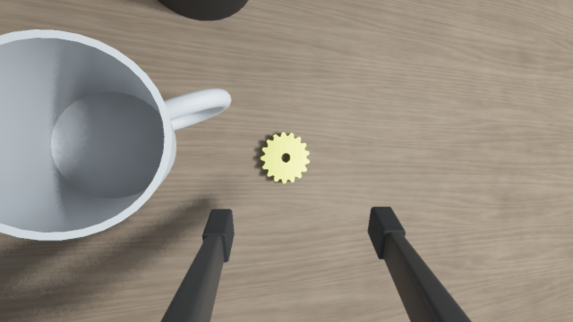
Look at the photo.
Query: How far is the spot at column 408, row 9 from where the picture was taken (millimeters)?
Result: about 295 millimeters
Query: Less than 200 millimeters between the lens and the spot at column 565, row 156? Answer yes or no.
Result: no
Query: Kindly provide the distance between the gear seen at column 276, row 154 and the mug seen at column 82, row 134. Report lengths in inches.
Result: about 5.4 inches
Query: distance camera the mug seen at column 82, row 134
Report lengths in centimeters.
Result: about 20.2 centimeters
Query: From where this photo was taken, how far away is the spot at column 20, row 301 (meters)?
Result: about 0.195 meters
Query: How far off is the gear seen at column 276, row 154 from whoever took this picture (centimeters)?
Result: about 24.2 centimeters
